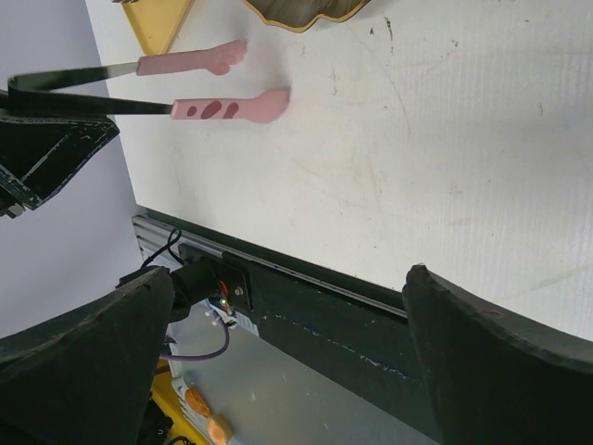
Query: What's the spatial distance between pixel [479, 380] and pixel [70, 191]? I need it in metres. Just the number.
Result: 0.836
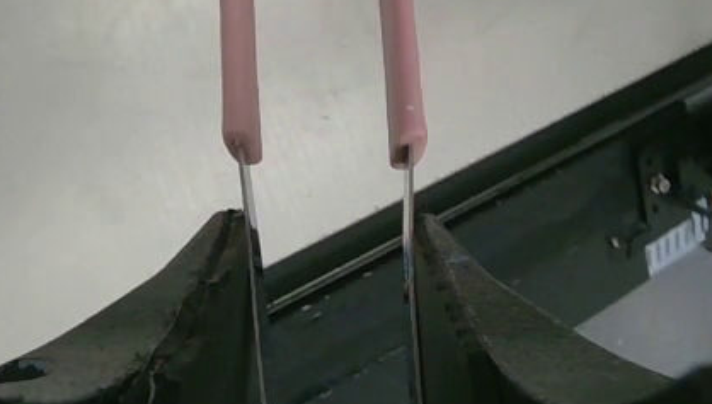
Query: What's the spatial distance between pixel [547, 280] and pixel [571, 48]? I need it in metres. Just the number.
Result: 0.168
